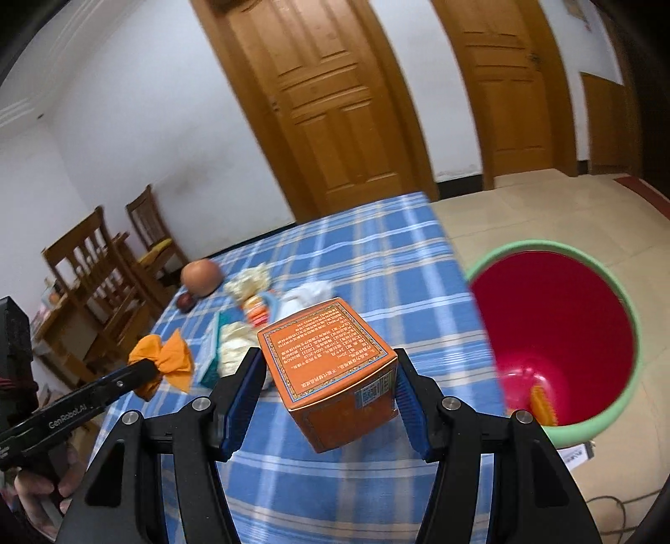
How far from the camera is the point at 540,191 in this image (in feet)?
3.96

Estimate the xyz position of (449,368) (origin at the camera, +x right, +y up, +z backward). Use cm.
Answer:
(9.5, -6.5, -18.2)

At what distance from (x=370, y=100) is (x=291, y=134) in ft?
1.94

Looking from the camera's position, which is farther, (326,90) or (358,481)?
(326,90)

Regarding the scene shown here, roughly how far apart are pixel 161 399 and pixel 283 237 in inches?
14.12

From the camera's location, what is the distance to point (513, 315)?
30.8cm

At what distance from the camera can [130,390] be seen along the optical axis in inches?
5.26

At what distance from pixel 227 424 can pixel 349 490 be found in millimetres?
128

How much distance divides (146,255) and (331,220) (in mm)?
1853

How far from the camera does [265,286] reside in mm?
354

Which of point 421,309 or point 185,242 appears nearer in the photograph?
point 421,309

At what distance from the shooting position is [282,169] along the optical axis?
1570 mm

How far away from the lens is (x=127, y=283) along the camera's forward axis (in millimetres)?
999

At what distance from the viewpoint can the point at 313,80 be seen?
4.243 ft

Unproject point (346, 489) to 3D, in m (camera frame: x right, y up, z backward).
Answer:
(0.012, -0.141, -0.139)

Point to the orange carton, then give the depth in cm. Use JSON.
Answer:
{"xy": [335, 373], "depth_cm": 8.9}

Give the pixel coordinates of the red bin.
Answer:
(628, 377)

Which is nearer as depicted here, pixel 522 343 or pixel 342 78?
pixel 522 343

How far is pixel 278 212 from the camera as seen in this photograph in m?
1.71
